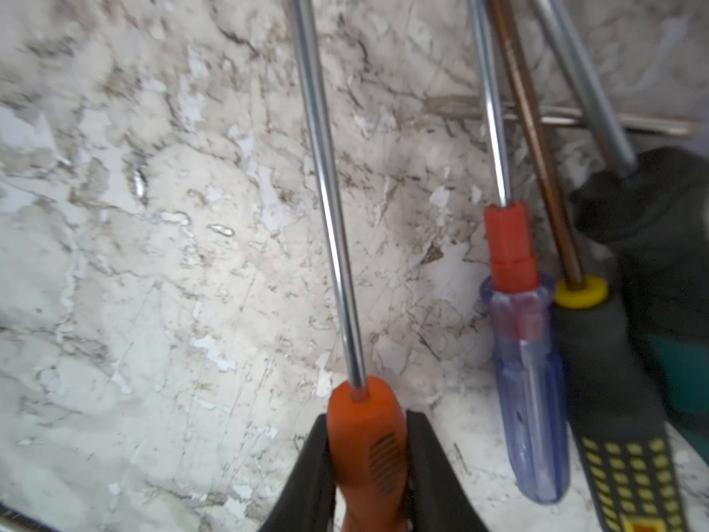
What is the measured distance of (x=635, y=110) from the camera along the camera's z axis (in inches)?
3.19

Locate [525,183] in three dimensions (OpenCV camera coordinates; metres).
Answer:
(0.052, -0.023, 0.089)

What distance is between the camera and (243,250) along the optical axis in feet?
0.334

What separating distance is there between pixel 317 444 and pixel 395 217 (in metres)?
0.063

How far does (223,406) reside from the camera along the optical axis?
122mm

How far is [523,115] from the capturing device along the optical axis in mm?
79

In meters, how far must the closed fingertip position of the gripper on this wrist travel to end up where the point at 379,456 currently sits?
0.025

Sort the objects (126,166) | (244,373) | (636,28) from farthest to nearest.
1. (244,373)
2. (126,166)
3. (636,28)

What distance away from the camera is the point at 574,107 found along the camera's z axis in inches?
3.20

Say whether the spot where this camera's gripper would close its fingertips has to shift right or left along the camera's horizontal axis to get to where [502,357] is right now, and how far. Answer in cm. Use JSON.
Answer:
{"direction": "right", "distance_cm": 4.3}

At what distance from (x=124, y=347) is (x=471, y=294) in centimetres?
13.1

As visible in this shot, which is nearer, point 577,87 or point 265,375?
point 577,87

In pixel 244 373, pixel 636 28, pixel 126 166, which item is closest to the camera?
pixel 636 28

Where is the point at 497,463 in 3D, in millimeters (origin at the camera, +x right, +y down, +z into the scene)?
(59, 75, 121)

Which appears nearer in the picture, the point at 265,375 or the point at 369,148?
the point at 369,148

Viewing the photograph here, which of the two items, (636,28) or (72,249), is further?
(72,249)

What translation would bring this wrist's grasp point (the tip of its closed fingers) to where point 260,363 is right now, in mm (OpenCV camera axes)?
(-39, -16, 19)

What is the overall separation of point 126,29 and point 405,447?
132 millimetres

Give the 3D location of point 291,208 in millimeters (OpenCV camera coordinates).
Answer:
(-20, -17, 96)

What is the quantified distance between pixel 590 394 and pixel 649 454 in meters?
0.023

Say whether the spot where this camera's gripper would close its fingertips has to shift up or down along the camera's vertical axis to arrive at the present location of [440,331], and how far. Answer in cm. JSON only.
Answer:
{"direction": "up", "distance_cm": 2.8}

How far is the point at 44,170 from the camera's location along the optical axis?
0.099 m

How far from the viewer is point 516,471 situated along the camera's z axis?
104mm

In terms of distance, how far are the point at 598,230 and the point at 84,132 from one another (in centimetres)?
15.1

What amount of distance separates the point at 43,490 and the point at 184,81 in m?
0.186

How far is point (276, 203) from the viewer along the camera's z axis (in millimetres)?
96

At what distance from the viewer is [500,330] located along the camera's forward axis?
88 mm
